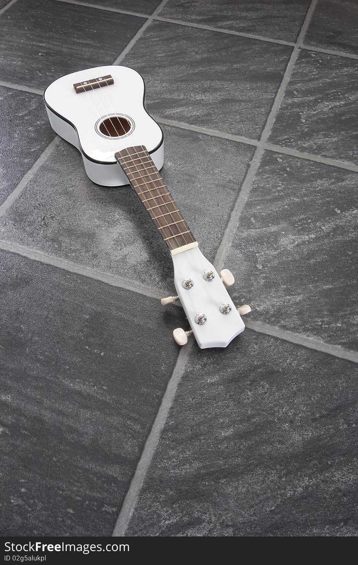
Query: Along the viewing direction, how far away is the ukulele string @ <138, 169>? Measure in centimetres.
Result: 99.5 cm.
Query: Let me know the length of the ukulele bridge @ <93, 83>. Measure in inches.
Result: 2.6 in.
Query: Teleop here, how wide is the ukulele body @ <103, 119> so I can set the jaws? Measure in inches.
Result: 5.9 in.
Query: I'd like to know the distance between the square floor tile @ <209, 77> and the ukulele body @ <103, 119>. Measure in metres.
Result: 0.284 m.
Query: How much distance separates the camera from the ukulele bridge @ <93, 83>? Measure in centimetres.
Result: 111.0 cm.
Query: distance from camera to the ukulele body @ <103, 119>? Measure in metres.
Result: 1.064 m.
